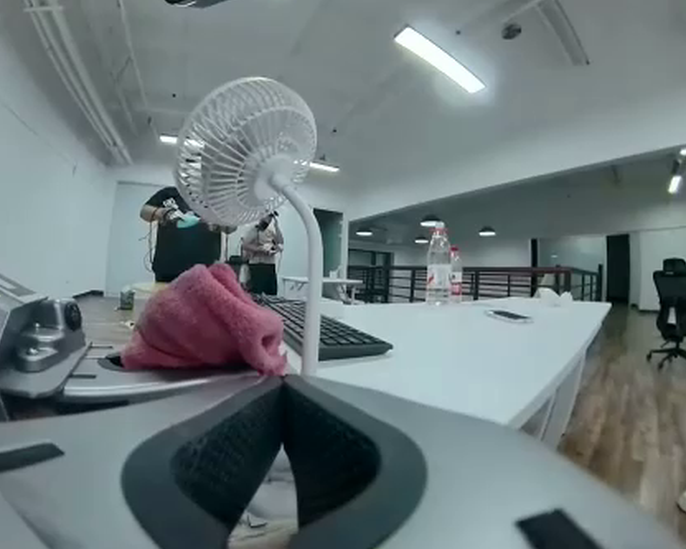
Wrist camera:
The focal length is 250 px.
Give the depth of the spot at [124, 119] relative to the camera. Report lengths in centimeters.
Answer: 275 cm
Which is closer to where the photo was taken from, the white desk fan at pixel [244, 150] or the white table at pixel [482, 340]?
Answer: The white desk fan
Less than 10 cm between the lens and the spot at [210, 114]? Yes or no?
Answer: No
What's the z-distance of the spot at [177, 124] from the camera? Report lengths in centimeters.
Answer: 340 cm
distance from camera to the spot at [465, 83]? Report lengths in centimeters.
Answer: 203 cm
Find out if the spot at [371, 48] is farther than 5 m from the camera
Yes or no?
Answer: No
